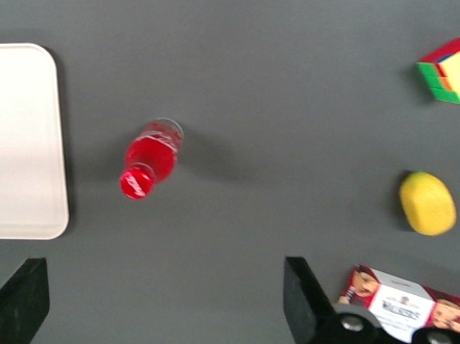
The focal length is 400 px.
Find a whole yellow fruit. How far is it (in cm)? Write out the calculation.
Location: (427, 203)
Edges: (415, 172), (439, 234)
Apparent size = √((439 - 415)² + (234 - 172)²) = 66 px
True size ≈ 8.1 cm
Depth = focal length · true size / apparent size = 400 · 8.1 / 66 = 49.1 cm
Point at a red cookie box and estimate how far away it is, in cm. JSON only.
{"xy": [427, 306], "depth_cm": 51.4}
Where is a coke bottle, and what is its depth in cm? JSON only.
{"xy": [149, 161], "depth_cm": 38.3}
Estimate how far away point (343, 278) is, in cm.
55.2
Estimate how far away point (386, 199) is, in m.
0.529
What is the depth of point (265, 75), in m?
0.508
